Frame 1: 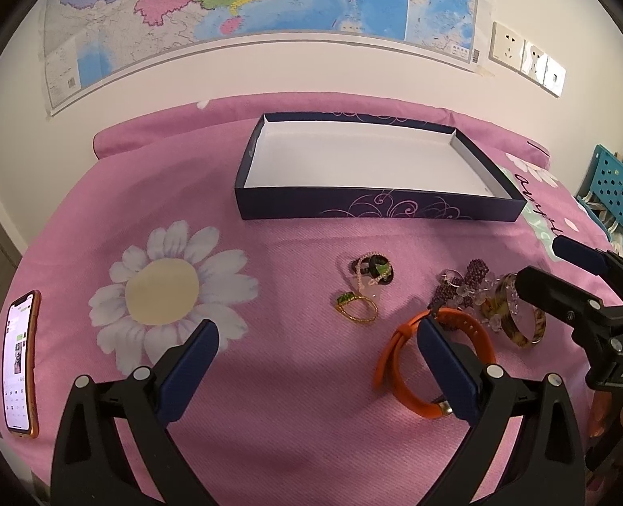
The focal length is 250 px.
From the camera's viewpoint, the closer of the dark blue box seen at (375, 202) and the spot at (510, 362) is the spot at (510, 362).
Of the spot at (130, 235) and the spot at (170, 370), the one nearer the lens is the spot at (170, 370).
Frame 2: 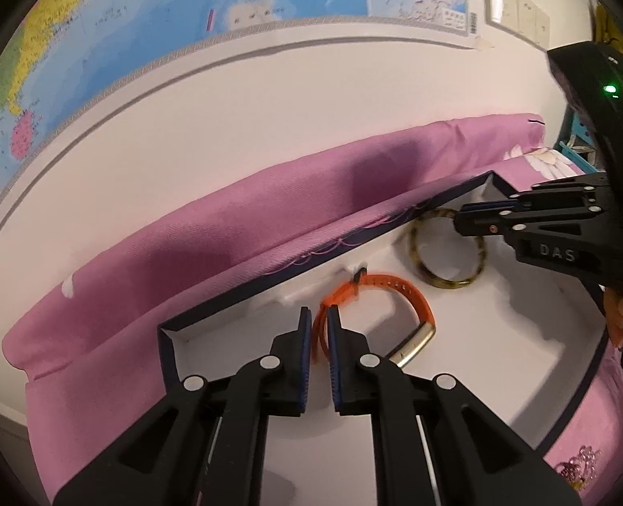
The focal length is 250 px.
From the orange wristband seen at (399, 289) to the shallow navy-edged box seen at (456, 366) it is 61 millimeters.
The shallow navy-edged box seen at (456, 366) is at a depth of 119 millimeters.
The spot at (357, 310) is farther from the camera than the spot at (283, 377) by 80 millimeters.
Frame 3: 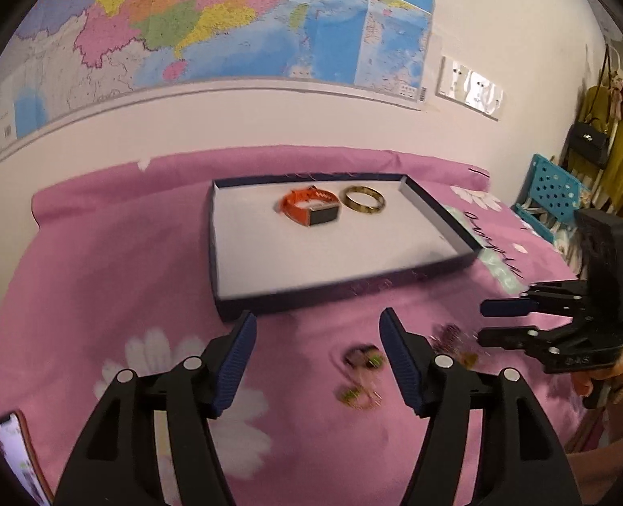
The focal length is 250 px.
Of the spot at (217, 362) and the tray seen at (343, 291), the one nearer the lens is the spot at (217, 362).
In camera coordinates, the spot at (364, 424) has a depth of 135 millimeters.
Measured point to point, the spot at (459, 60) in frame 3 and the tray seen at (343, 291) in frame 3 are 507 millimeters apart.
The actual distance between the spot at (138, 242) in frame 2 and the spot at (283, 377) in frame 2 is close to 169 millimeters.
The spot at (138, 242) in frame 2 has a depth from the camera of 165 millimeters.
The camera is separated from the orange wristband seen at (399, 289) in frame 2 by 143 millimeters.
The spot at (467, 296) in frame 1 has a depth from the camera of 144 millimeters.
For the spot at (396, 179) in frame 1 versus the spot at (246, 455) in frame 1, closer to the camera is the spot at (246, 455) in frame 1.
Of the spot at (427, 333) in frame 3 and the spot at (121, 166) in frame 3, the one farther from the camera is the spot at (121, 166) in frame 3.
